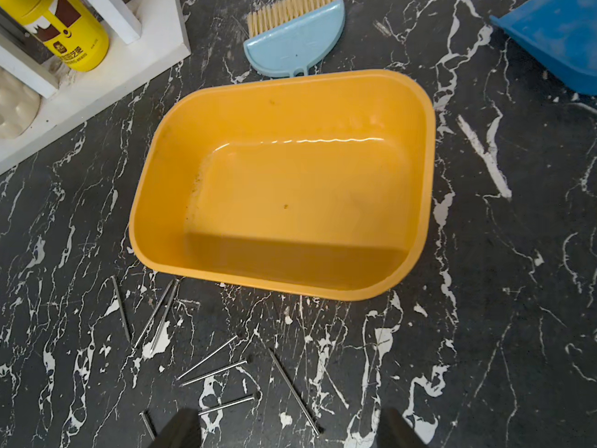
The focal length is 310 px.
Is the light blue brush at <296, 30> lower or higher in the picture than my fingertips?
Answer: Higher.
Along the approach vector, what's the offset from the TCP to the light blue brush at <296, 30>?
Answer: About 370 mm.
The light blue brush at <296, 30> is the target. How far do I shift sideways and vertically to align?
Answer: Right: 7 mm, then up: 138 mm.
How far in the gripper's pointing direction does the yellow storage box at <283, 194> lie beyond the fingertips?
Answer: About 233 mm.
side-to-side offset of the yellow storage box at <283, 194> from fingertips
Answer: Left: 6 mm.
